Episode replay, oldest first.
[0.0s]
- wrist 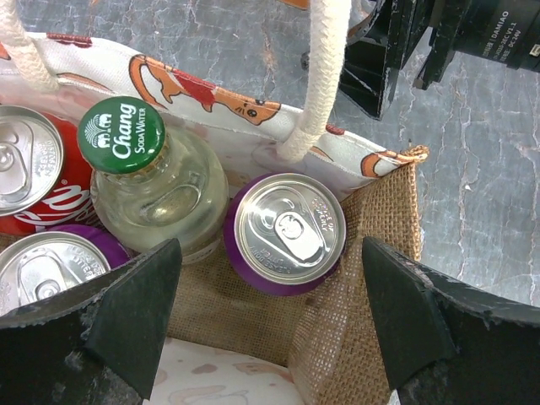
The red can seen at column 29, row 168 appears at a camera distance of 5.9 inches.
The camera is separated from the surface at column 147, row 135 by 4.1 inches.
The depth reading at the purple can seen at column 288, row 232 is 6.2 inches.
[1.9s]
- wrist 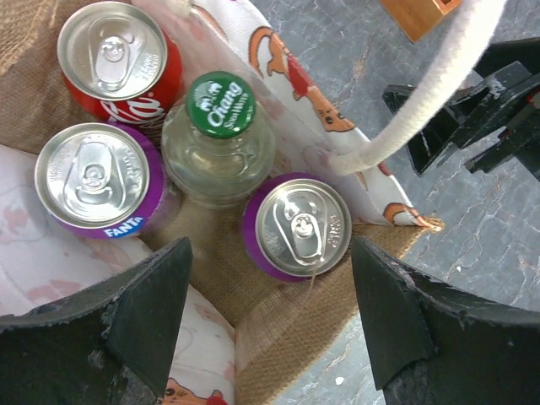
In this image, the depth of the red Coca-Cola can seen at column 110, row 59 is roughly 6.7 inches.
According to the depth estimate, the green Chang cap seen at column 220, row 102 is 4.9 inches from the camera.
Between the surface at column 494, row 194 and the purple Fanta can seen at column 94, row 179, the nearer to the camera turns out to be the purple Fanta can seen at column 94, row 179.
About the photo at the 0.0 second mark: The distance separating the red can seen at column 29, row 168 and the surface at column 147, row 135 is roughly 3.4 inches.
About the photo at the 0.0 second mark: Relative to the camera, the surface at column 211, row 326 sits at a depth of 9.7 inches.
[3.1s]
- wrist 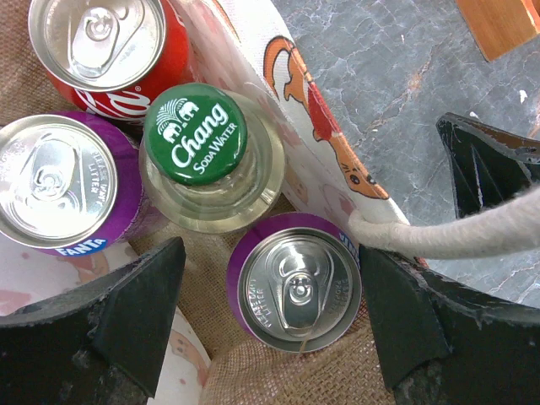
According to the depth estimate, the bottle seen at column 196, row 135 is 3.3 inches from the camera.
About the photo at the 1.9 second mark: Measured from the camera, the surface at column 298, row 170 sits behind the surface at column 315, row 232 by 1.1 inches.
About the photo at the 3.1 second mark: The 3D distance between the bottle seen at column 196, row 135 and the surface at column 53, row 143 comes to 3.3 inches.
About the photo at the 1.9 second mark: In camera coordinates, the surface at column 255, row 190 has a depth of 7.6 inches.
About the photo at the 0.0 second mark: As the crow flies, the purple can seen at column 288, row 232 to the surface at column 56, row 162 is 4.5 inches.
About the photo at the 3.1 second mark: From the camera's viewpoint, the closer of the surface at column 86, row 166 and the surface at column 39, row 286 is the surface at column 86, row 166.
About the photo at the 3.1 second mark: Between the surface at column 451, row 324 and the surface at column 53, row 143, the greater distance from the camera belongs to the surface at column 53, row 143.
